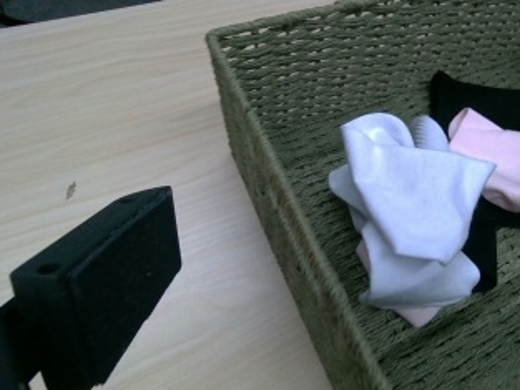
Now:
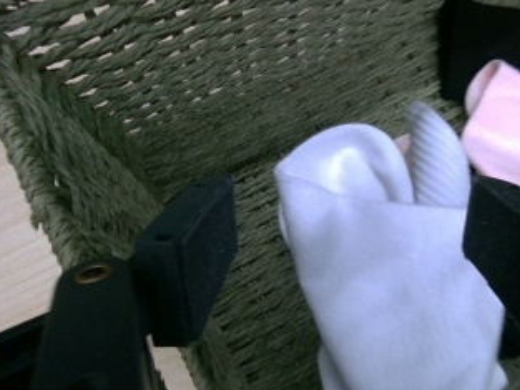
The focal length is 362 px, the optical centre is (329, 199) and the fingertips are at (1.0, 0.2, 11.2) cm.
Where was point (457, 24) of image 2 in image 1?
[441, 90]
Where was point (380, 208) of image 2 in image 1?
[398, 148]
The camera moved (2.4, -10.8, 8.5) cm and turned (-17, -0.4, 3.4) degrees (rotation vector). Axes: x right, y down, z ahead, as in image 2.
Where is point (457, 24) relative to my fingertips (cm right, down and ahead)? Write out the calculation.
Match in image 1: (441, 90)
Lens distortion: small
With the camera's turn undone = (441, 90) rotated by (17, 0.4, -3.4) degrees = (450, -52)
Shift in y = -52 - 24 = -76 px
Pixels from centre = -52 - 199 = -251 px
Depth = (focal length × move down - pixels from centre × move ahead) / shift = (362 × (-10.8) - (-251) × 8.5) / (-76) = (-3909.6 - (-2133.5)) / (-76) = -1776.1 / (-76) = 23.4 cm
Right of the camera ≈ 8.4 cm
Down from the camera ≈ -11.5 cm
Offset = (right, down, depth) - fingertips = (8.4, -11.5, 23.4) - (1.0, 0.2, 11.2) = (7.4, -11.7, 12.2) cm
Would closing now pinch that exact spot? no
